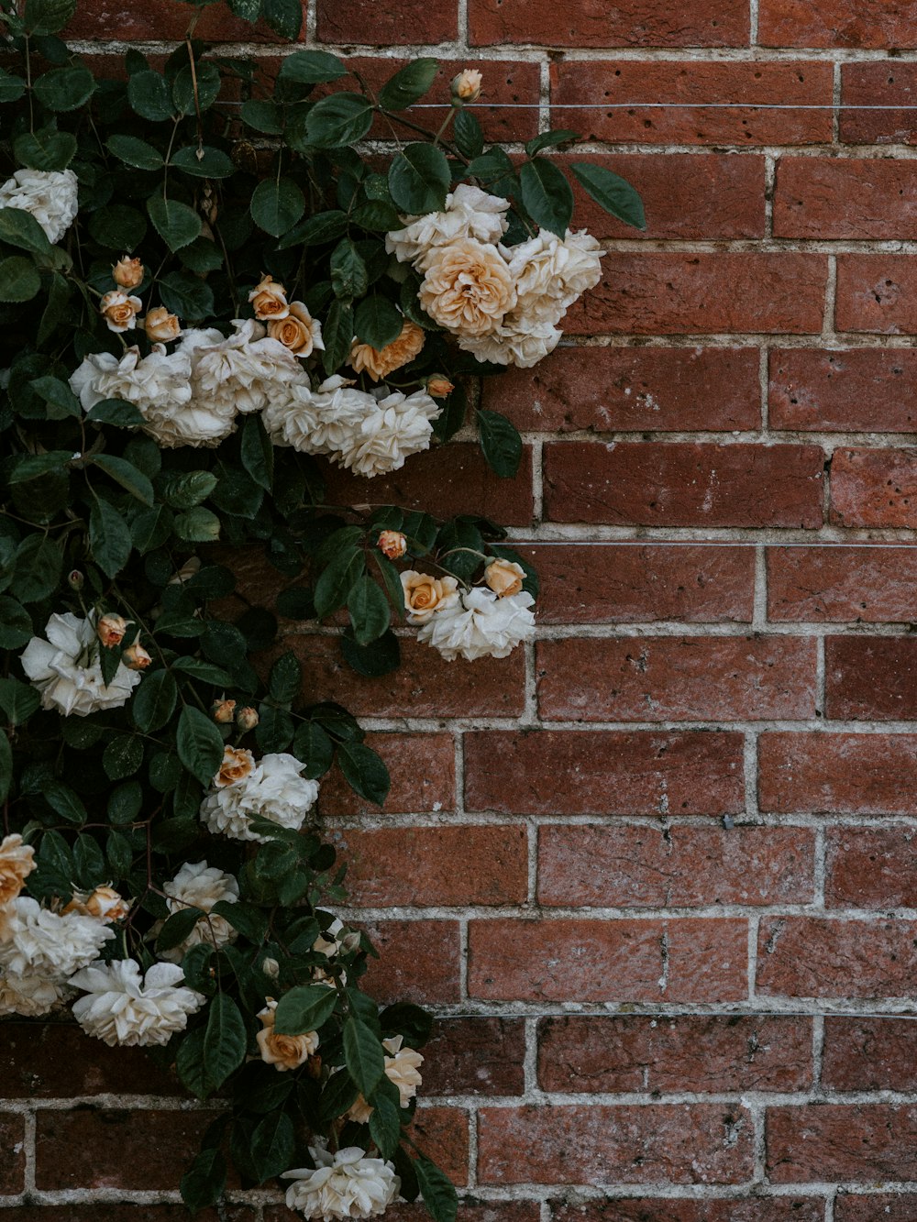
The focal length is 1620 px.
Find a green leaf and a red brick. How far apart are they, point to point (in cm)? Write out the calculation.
Green leaf: pixel (363, 1055), depth ≈ 115.3 cm
Red brick: pixel (693, 96), depth ≈ 127.5 cm
Offset in the image plane ≈ 76.4 cm
Depth offset = 127.5 − 115.3 = 12.2 cm
Straight-line distance = √(offset in the image plane² + depth offset²) = √(76.4² + 12.2²) = 77.4 cm
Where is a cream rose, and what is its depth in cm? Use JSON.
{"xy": [468, 287], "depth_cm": 116.5}
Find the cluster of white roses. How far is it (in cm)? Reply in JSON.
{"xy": [495, 276], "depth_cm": 116.3}
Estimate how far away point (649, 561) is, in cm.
129.9
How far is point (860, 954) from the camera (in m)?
1.314
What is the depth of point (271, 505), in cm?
127.2
